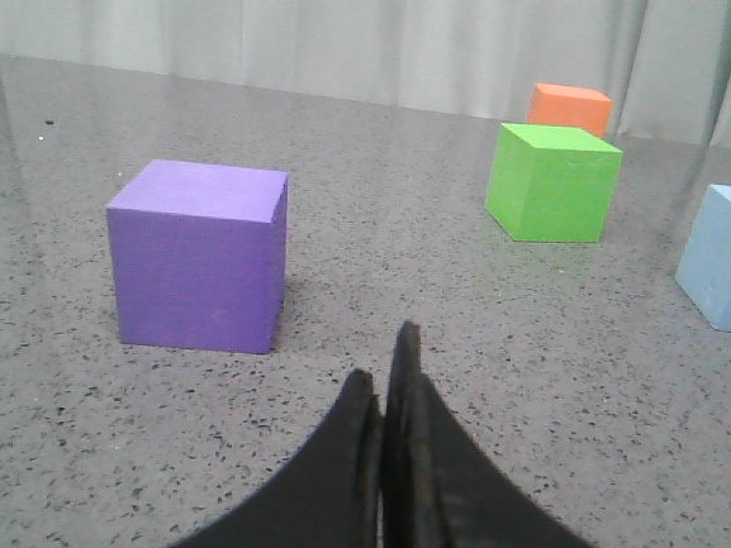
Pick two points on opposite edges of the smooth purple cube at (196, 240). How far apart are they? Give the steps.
Physical size ≈ 8.3 cm
Edge pixels: (188, 348), (202, 163)
Size in pixels = √((202 − 188)² + (348 − 163)²) = 186 px
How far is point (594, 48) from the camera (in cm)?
69.5
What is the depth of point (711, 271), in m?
0.334
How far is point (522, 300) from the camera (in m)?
0.327
